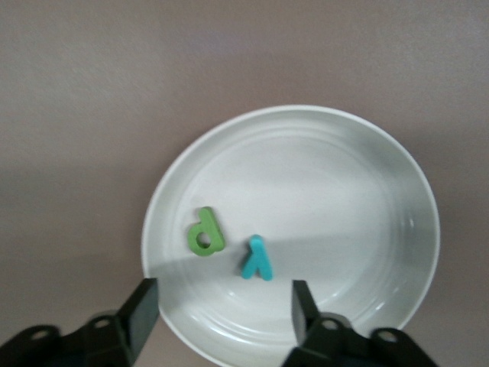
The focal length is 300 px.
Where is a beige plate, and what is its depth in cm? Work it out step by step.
Location: (329, 183)
Opposite edges: (144, 276), (430, 188)
Size in the image = sqrt((430 - 144)^2 + (276 - 188)^2) = 299 px
Physical size: about 19.5 cm
Depth = focal length * physical size / size in the image = 300 * 19.5 / 299 = 19.6 cm
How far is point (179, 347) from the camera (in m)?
0.24
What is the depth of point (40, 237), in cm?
21.6
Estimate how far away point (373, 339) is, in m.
0.10
